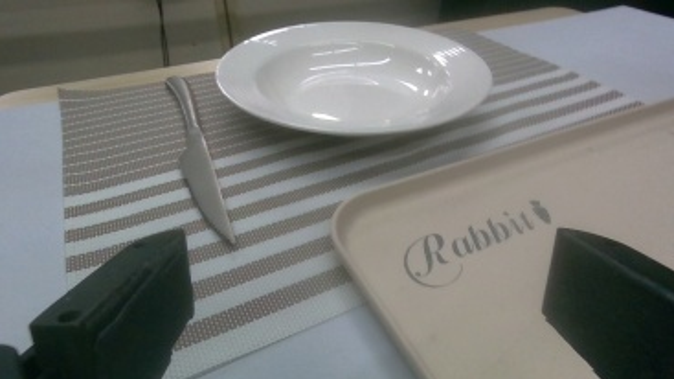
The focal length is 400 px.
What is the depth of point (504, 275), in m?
0.20
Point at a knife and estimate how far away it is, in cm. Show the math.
Location: (201, 173)
Opposite edges: (180, 167), (209, 158)
Size in the image = sqrt((209 - 180)**2 + (167 - 158)**2) = 30 px
True size ~ 2.0 cm
Depth = focal length * true size / size in the image = 400 * 2.0 / 30 = 26.7 cm
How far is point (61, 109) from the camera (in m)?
0.33
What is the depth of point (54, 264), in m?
0.20
